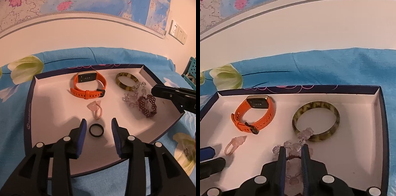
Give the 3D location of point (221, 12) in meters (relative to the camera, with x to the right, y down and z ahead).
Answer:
(-0.164, -0.194, 0.266)

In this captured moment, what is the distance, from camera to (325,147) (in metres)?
0.164

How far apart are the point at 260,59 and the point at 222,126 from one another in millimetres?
161

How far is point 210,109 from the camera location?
27.0 cm

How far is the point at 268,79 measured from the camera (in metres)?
0.313

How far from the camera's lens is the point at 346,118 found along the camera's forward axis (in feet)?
0.608

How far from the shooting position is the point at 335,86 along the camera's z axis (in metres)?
0.196

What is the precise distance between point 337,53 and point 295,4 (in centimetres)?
11.2

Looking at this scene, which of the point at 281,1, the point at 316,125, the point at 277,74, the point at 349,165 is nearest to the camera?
the point at 349,165

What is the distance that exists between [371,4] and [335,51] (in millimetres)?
107

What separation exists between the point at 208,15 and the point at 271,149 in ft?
1.086

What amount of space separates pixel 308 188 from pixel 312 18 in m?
0.247

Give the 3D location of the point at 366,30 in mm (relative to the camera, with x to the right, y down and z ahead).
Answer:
(112, -114, 216)

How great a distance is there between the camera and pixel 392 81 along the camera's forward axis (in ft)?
0.717

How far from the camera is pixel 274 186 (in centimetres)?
7.1

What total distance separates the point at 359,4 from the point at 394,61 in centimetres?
10.7

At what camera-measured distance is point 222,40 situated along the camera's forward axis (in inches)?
12.54

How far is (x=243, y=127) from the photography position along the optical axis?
0.206 metres

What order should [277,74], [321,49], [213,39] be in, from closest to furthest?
1. [321,49]
2. [277,74]
3. [213,39]

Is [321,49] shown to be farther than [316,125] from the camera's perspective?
Yes

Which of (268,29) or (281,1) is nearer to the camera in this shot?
(281,1)

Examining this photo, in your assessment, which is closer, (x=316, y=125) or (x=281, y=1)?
(x=316, y=125)

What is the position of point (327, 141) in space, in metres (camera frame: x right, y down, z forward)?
(0.034, 0.050, 0.169)
